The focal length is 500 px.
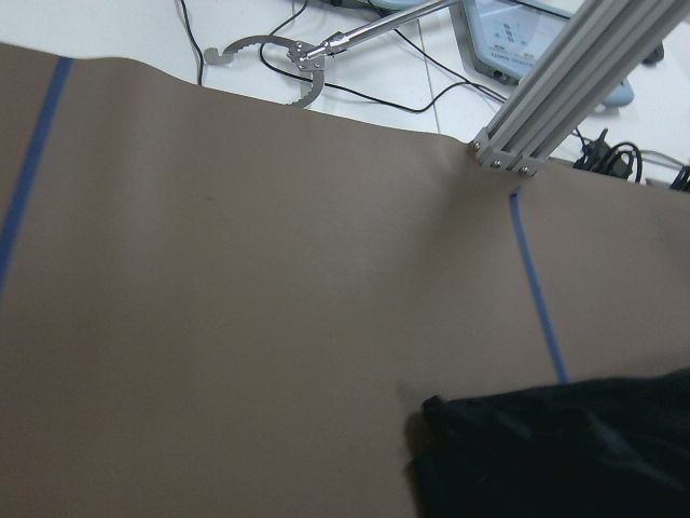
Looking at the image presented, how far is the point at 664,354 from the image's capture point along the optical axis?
1.449 ft

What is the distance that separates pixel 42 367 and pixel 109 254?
0.081 m

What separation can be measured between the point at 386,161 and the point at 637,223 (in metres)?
0.285

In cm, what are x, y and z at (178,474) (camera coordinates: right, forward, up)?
(-9.3, 28.0, -11.8)

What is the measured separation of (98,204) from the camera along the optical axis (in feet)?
1.134

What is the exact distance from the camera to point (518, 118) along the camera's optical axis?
441 mm

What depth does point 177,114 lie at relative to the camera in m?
0.406

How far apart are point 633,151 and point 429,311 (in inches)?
17.41

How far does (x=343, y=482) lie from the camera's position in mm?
305

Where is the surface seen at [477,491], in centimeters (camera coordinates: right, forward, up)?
(8.3, 31.8, -14.6)

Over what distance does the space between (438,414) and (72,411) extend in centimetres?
22.3

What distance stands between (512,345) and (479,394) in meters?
0.056

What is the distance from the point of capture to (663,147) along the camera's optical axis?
0.827 meters

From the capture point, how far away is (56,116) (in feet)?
1.213

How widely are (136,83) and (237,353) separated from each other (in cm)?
24.2

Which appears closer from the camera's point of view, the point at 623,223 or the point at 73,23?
the point at 623,223

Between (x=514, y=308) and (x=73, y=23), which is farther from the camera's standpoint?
(x=73, y=23)

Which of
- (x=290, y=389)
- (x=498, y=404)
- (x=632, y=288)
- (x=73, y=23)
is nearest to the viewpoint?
(x=290, y=389)

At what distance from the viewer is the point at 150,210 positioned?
14.02 inches

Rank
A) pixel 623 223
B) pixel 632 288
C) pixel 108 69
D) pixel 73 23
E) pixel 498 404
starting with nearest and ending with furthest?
pixel 498 404, pixel 108 69, pixel 632 288, pixel 623 223, pixel 73 23

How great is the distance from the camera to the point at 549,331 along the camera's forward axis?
16.31 inches

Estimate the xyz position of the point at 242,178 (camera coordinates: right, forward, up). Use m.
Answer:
(-0.081, 0.395, 0.066)

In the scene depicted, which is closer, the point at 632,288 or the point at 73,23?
the point at 632,288
